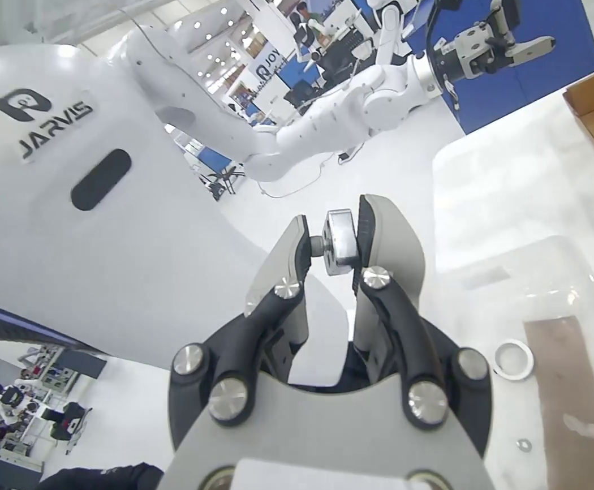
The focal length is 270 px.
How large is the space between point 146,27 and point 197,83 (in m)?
0.10

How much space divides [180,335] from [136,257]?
0.350 ft

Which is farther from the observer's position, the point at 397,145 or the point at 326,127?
the point at 397,145

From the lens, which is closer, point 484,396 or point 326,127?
point 484,396

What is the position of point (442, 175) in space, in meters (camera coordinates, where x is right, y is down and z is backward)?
(0.335, -0.156, -0.572)

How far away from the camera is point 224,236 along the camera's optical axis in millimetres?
388

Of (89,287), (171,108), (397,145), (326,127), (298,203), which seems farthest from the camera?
(298,203)

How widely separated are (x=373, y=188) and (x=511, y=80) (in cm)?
119.5

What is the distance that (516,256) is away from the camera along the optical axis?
29.7 centimetres

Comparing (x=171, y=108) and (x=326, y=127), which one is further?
(x=326, y=127)

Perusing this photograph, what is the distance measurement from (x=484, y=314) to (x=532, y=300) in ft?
0.21

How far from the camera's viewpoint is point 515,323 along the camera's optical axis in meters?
0.34

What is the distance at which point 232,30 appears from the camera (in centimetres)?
492.5

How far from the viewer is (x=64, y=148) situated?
21.7 centimetres

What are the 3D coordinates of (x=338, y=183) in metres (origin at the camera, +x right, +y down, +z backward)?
(0.444, -0.621, -2.636)

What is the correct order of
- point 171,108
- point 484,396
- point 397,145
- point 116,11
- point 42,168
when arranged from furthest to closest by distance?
point 116,11 → point 397,145 → point 171,108 → point 42,168 → point 484,396

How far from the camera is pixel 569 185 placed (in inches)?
14.16

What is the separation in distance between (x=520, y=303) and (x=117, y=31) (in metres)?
6.27

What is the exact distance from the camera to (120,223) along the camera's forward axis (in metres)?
0.27

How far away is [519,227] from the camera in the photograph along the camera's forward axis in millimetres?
392

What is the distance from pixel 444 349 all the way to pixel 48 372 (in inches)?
234.54

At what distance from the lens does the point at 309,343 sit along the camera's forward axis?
44.3cm

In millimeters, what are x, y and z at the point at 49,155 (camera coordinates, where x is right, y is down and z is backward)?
(-190, -68, -209)
